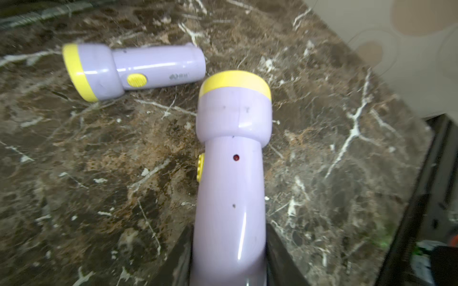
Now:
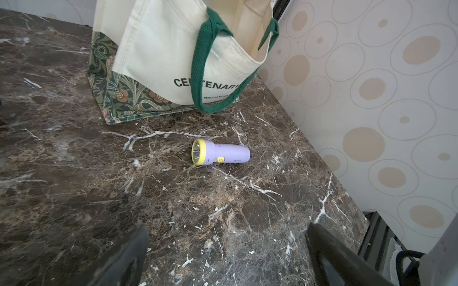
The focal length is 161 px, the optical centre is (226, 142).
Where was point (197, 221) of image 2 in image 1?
[102, 202]
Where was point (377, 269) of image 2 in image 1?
[447, 201]
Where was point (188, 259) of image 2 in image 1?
[82, 275]
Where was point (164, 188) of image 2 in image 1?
[25, 158]
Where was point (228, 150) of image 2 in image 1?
[147, 58]
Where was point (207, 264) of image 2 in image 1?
[124, 275]
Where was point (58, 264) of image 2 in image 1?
out of view
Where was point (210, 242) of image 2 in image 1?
[132, 234]
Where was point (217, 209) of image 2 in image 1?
[146, 171]
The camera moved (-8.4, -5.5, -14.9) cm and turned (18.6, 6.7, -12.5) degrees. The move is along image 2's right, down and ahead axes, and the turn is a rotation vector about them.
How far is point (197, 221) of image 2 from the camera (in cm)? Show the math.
In image 1: (102, 202)
Lens distortion: small, but non-square pixels can throw off triangulation
Depth by eye ≈ 25.2 cm
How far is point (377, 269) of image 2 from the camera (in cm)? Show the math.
In image 1: (447, 201)
Lens distortion: small, but non-square pixels can throw off triangulation
Depth by eye ≈ 37.2 cm
